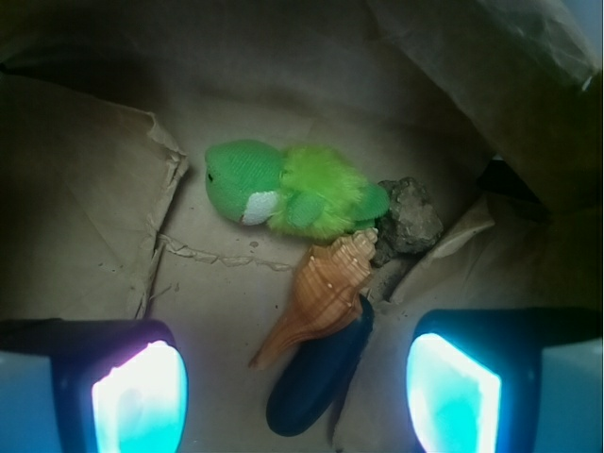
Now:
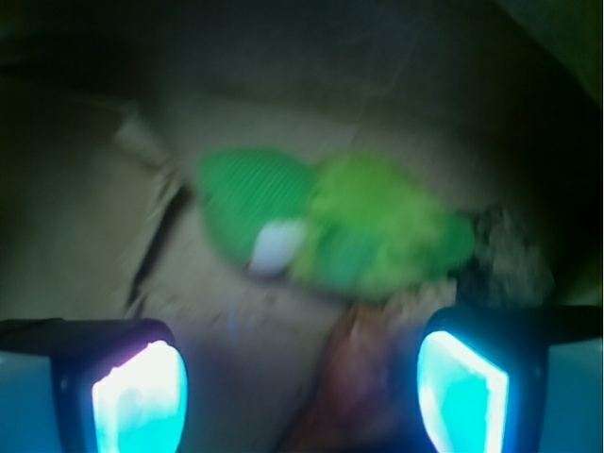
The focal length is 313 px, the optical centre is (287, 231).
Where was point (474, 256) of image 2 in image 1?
[389, 210]
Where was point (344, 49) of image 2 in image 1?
[304, 64]
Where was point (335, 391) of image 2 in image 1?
[299, 297]
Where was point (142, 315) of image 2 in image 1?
[163, 258]
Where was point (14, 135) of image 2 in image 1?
[52, 126]
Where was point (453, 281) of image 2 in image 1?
[375, 228]
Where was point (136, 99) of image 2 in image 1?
[149, 98]
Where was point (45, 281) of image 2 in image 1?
[88, 237]
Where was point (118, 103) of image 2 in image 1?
[136, 101]
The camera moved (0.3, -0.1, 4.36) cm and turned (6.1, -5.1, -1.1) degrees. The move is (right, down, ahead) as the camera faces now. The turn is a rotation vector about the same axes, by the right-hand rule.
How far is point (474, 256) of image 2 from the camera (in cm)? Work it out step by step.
Same point in image 1: (389, 210)
Lens distortion: small
Corrected for the turn = (389, 210) rotated by (-6.1, 5.1, 1.1) degrees = (421, 246)
Shift in x = 421 - 474 = -53 px
Pixels from centre = 421 - 287 = 134 px
Depth = (focal length · move right - pixels from centre · move ahead) / shift = (313 · 0.3 - 134 · 4.36) / (-53) = (93.9 - 584.24) / (-53) = -490.34 / (-53) = 9.3 cm
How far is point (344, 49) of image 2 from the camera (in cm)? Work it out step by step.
Same point in image 1: (304, 64)
Lens distortion: small
Corrected for the turn = (304, 64) rotated by (-6.1, 5.1, 1.1) degrees = (333, 104)
Shift in y = 104 - 49 = 55 px
Pixels from centre = 104 - 231 = -127 px
Depth = (focal length · move down - pixels from centre · move ahead) / shift = (313 · (-0.1) - (-127) · 4.36) / 55 = (-31.3 - (-553.72)) / 55 = 522.42 / 55 = 9.5 cm
